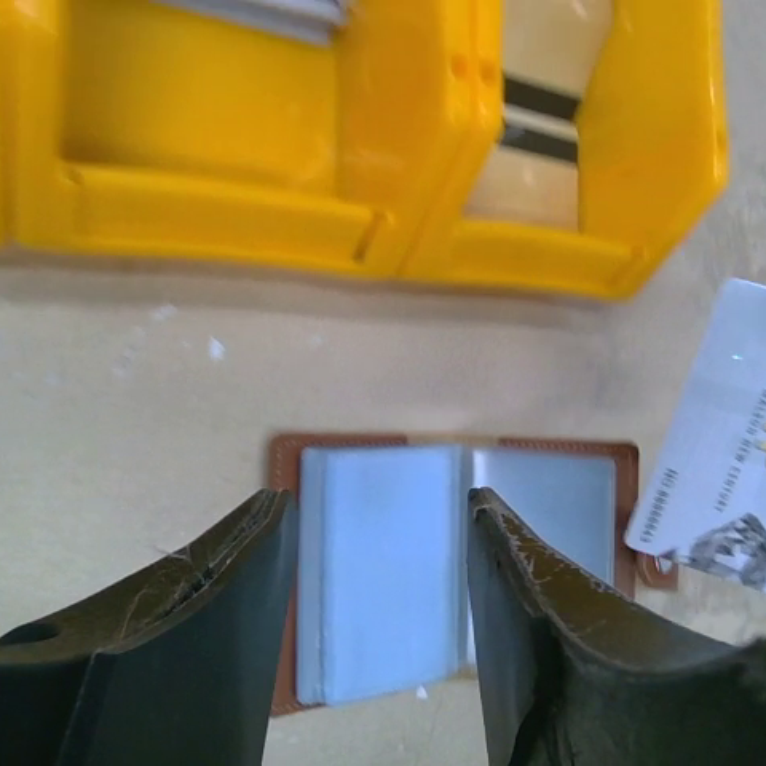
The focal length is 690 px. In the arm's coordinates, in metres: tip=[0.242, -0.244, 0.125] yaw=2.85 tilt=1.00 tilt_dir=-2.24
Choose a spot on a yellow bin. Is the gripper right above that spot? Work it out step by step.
Yellow bin: at (222, 142)
Going straight down, the gripper lands at: (234, 476)
Error right in the image ~ -0.009 m
Error up in the image ~ 0.118 m
Image right, in the arm's axes = (cos(yaw), sin(yaw)) = (cos(2.85), sin(2.85)) = (-0.958, 0.287)
Image up, in the arm's axes = (-sin(yaw), cos(yaw)) = (-0.287, -0.958)
Move = error right * image right + error up * image up = -0.009 * (-0.958, 0.287) + 0.118 * (-0.287, -0.958) = (-0.025, -0.116) m
New position = tip + move = (0.242, -0.244) + (-0.025, -0.116) = (0.217, -0.360) m
Length of the move = sqrt((-0.025)**2 + (-0.116)**2) = 0.119 m
Lined up (within 0.02 m)? 0.119 >= 0.02, so no
